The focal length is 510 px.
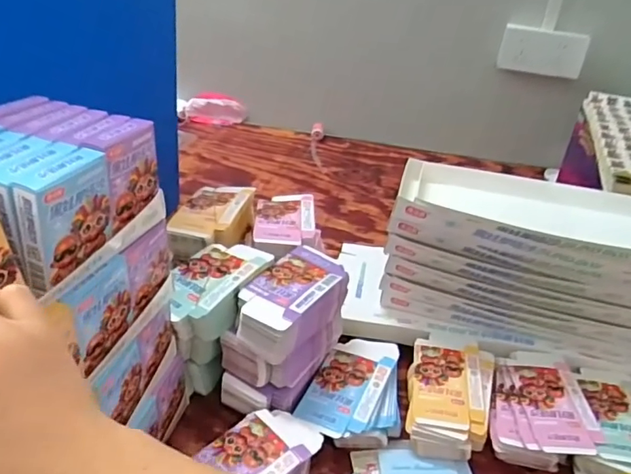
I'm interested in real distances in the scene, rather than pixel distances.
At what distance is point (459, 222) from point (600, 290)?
187 mm

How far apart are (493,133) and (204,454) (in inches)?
39.95

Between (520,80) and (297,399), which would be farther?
(520,80)

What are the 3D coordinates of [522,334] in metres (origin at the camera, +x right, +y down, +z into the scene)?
(0.279, 0.131, 0.684)

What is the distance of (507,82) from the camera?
3.848ft

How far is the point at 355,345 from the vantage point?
690 mm

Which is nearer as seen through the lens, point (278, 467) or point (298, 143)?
point (278, 467)

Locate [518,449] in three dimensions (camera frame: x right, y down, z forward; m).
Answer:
(0.224, 0.235, 0.562)

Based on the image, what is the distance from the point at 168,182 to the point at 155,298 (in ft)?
1.694

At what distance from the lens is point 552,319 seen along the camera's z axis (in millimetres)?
656

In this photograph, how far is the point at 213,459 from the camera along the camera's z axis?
0.528 meters

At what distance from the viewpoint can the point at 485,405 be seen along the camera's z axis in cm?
60.8

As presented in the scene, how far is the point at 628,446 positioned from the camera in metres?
0.564

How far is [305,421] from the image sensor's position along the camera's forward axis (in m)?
0.582

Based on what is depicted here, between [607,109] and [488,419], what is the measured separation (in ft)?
2.259

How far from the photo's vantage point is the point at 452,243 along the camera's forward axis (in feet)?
2.086

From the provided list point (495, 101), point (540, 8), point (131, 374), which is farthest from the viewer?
point (495, 101)

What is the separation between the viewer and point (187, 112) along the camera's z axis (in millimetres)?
1389

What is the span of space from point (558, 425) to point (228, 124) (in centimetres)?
108.3

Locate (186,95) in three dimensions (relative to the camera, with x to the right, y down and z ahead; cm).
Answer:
(-34.7, -38.1, 136.6)

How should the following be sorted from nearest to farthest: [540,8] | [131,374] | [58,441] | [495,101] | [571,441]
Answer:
1. [58,441]
2. [131,374]
3. [571,441]
4. [540,8]
5. [495,101]

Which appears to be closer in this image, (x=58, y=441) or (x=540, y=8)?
(x=58, y=441)

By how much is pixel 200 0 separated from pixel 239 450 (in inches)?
43.64
